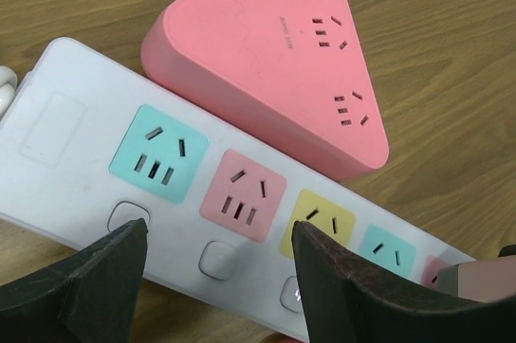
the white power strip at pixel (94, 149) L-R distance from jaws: 5.0 centimetres left
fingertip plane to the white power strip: 2.4 centimetres
